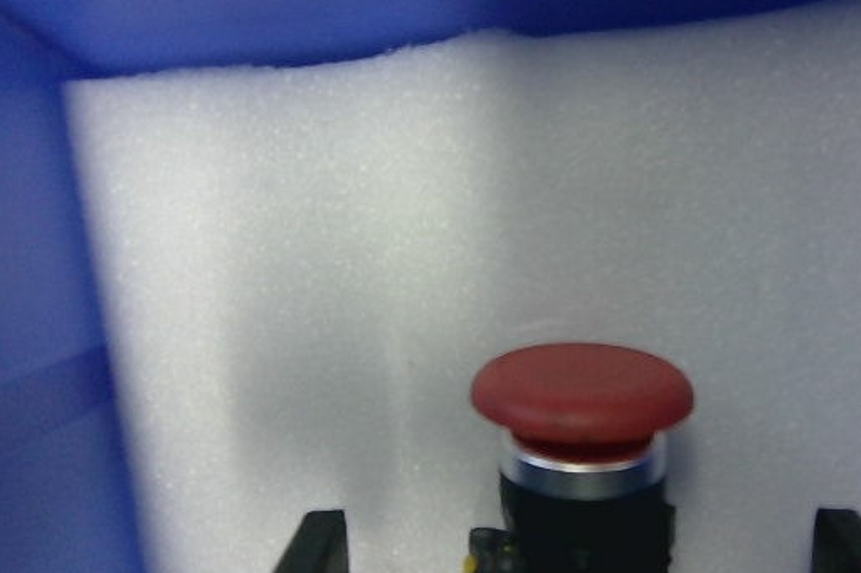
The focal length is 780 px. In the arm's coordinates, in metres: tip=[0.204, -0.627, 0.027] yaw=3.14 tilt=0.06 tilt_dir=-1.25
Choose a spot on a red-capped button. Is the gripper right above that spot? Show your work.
Red-capped button: pixel (596, 402)
Spot straight below the gripper: (588, 526)
Offset right in the image: about 0.000 m
Offset up in the image: about 0.034 m
Image right, in the arm's axes = (cos(yaw), sin(yaw)) = (cos(3.14), sin(3.14)) = (-1.000, 0.002)
Image up, in the arm's axes = (-sin(yaw), cos(yaw)) = (-0.002, -1.000)
Move = offset right * image right + offset up * image up = 0.000 * (-1.000, 0.002) + 0.034 * (-0.002, -1.000) = (0.000, -0.034) m
New position = tip + move = (0.204, -0.627) + (0.000, -0.034) = (0.204, -0.661) m
Length of the move = sqrt(0.000^2 + (-0.034)^2) = 0.034 m
Lined up (within 0.02 m)? 0.034 >= 0.02, so no
